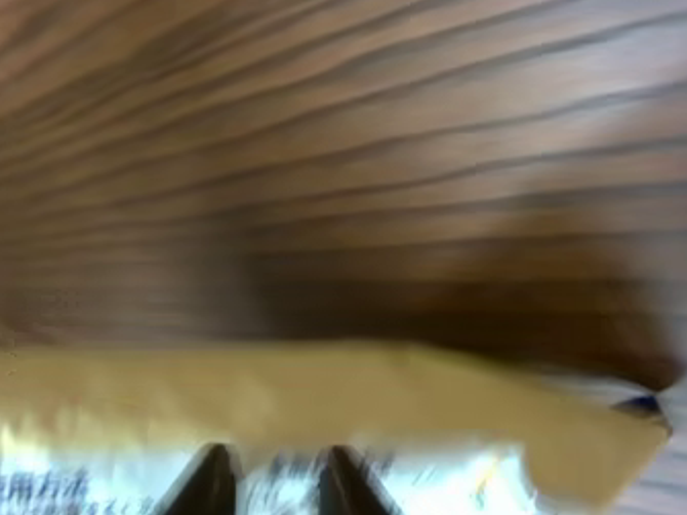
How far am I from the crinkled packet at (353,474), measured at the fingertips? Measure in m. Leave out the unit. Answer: 0.018
